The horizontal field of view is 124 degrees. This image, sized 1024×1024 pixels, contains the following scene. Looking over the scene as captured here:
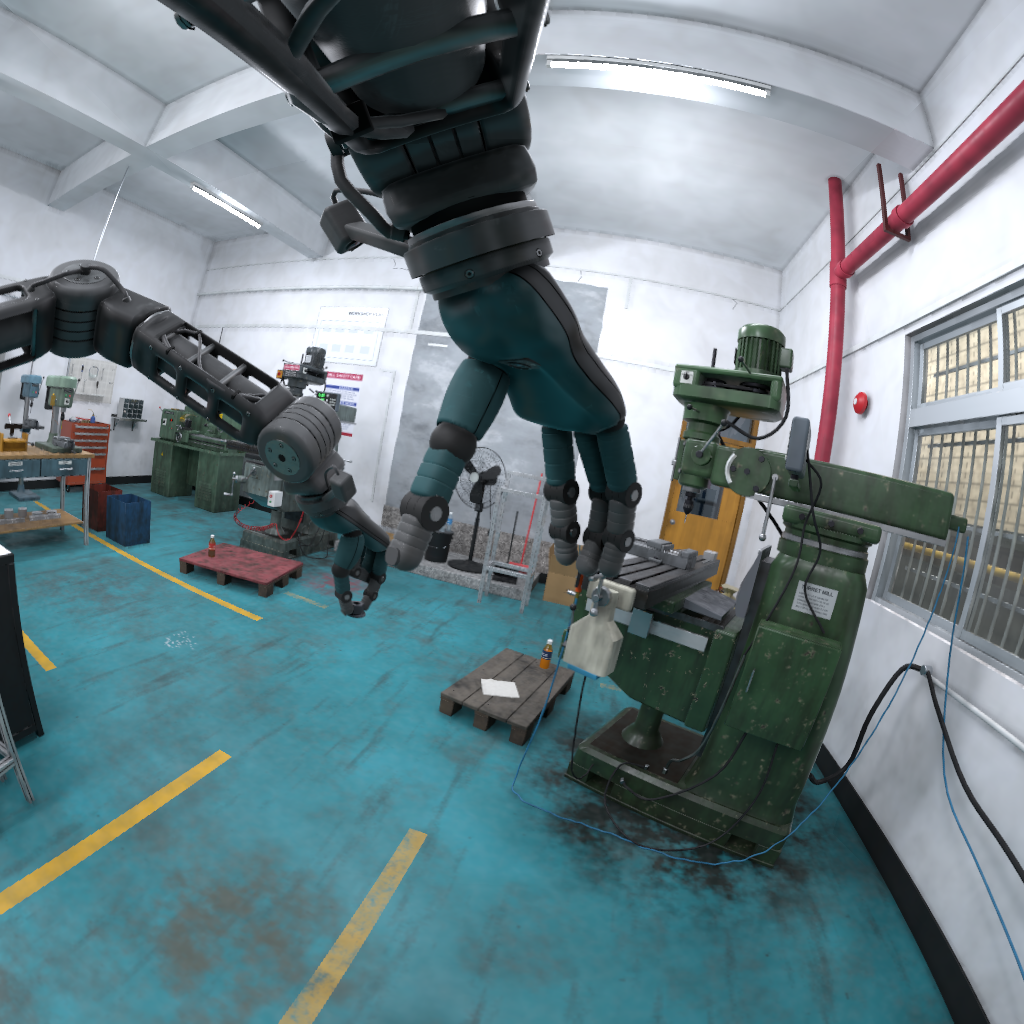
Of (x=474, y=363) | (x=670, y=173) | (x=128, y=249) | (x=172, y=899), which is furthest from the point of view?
(x=128, y=249)

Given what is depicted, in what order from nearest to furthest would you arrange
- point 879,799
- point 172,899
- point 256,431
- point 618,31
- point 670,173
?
point 256,431 < point 172,899 < point 879,799 < point 618,31 < point 670,173

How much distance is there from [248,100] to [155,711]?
4.113 m

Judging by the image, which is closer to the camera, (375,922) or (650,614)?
(375,922)

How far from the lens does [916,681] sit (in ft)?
5.065

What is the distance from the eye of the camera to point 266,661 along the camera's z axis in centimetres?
242.1

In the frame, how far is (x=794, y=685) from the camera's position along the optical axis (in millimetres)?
1387

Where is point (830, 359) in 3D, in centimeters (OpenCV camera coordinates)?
(233.1, -111.6, 280.7)

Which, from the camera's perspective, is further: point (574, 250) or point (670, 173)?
point (574, 250)

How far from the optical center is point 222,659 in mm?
2282

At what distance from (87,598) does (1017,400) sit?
5309 millimetres

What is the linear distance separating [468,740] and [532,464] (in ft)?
12.052

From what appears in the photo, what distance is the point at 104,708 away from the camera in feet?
4.846

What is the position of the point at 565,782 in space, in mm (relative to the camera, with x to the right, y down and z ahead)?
(247, 1250, 1941)

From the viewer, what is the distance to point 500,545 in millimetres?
5551

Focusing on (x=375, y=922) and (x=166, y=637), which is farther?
(x=166, y=637)

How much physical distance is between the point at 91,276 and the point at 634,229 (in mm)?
5628

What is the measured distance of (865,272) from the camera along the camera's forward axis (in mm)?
2518

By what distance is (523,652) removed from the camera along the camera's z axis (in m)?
3.409

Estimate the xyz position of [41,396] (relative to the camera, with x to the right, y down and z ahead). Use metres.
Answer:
(-6.301, -1.547, 3.978)

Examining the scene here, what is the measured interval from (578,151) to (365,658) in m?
4.505

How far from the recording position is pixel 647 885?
1.318m

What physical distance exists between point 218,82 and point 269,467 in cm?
466.9
